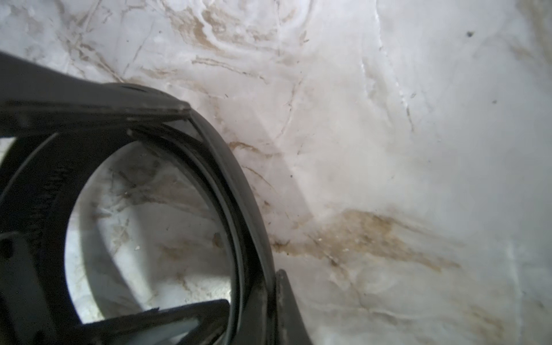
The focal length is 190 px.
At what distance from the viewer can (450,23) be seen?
0.101m

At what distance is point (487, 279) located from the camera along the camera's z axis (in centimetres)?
8.9

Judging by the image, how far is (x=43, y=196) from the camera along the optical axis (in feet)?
0.389

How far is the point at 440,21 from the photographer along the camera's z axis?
10.2cm

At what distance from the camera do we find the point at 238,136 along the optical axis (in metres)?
0.121

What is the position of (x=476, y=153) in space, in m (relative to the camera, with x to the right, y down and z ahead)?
(0.100, -0.008, 0.094)

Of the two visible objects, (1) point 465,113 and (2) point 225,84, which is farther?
(2) point 225,84

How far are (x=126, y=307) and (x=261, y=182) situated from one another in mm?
121

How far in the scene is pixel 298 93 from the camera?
0.115 m

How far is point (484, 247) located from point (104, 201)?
0.226 meters

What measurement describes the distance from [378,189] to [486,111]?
61 millimetres

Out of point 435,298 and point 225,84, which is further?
point 225,84

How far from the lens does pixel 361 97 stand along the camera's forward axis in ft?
0.352

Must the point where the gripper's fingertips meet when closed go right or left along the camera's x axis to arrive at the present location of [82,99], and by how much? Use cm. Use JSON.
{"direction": "left", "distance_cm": 5.7}

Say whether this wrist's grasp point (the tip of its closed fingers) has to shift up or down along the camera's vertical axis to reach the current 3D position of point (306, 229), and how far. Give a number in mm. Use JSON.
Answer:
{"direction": "up", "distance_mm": 20}

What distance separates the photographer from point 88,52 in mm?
155

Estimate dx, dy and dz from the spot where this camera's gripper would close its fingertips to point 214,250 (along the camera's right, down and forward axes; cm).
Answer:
(-3.6, -0.5, 2.3)

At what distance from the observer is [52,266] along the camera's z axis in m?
0.122

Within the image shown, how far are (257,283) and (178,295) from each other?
0.070 m

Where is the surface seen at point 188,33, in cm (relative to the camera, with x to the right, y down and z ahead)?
(-5.8, -9.0, 13.5)

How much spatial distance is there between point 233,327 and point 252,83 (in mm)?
121

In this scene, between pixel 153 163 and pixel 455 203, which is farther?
pixel 153 163

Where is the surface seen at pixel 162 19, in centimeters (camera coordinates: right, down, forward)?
(-8.0, -10.4, 14.1)

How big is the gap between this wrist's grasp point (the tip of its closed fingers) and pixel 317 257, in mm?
27

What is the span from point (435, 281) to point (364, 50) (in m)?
0.117
